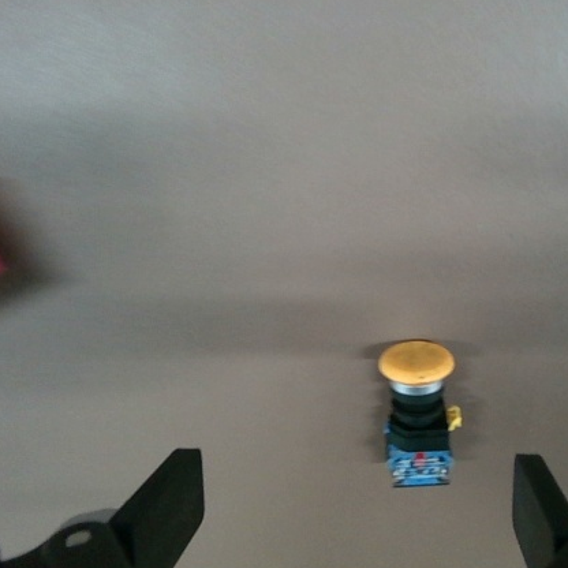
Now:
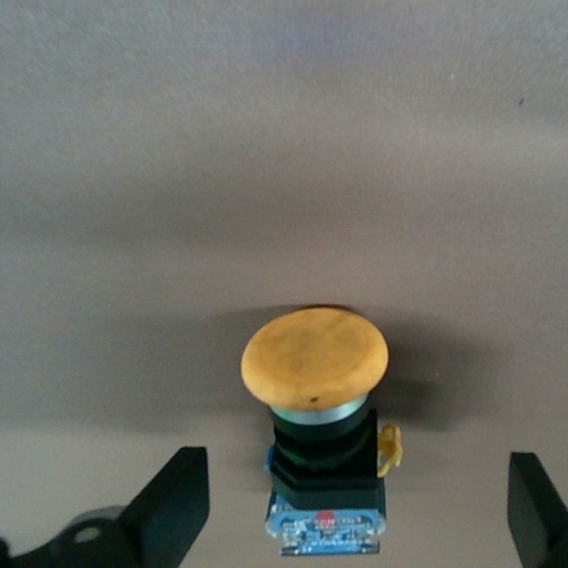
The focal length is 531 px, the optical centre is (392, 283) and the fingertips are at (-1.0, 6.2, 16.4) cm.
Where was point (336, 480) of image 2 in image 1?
[428, 431]
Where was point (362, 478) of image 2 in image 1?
[440, 430]
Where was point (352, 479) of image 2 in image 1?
[435, 431]
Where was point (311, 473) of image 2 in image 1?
[412, 427]
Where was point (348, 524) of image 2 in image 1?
[432, 462]
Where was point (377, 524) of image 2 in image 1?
[448, 462]
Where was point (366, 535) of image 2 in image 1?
[441, 471]
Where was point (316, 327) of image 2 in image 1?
[415, 348]
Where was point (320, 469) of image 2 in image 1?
[417, 425]
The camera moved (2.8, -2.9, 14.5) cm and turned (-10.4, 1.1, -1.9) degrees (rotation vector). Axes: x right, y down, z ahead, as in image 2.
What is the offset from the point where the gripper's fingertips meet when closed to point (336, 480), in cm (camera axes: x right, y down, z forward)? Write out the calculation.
Match in image 1: (428, 431)
Lens distortion: small
With the camera's turn undone = (428, 431) rotated by (10.4, -1.1, 1.9) degrees = (414, 332)
Parallax in y = 332 - 480 = -148 px
Pixels from centre = 332 - 283 = 49 px
Depth = (focal length · move down - pixels from centre · move ahead) / parallax = (531 · (-2.9) - 49 · 14.5) / (-148) = (-1539.9 - 710.5) / (-148) = -2250.4 / (-148) = 15.2 cm
Right of the camera = (x - centre x) · depth / focal length = (336 - 392) · 15.2 / 531 = -1.6 cm
Down from the camera = (y - centre y) · depth / focal length = (480 - 283) · 15.2 / 531 = 5.6 cm
Offset = (right, down, depth) - fingertips = (-1.6, 5.6, 15.2) - (-1.0, 6.2, 16.4) = (-0.6, -0.6, -1.2) cm
Between the fingers? yes
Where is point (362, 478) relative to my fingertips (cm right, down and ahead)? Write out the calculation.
Match in image 1: (440, 430)
Lens distortion: small
With the camera's turn undone = (440, 430) rotated by (10.4, -1.1, 1.9) degrees = (425, 331)
Parallax in y = 331 - 478 = -147 px
Pixels from centre = 331 - 283 = 48 px
Depth = (focal length · move down - pixels from centre · move ahead) / parallax = (531 · (-2.9) - 48 · 14.5) / (-147) = (-1539.9 - 696) / (-147) = -2235.9 / (-147) = 15.2 cm
Right of the camera = (x - centre x) · depth / focal length = (362 - 392) · 15.2 / 531 = -0.9 cm
Down from the camera = (y - centre y) · depth / focal length = (478 - 283) · 15.2 / 531 = 5.6 cm
Offset = (right, down, depth) - fingertips = (-0.9, 5.6, 15.2) - (-1.0, 6.2, 16.4) = (0.1, -0.6, -1.2) cm
Between the fingers? yes
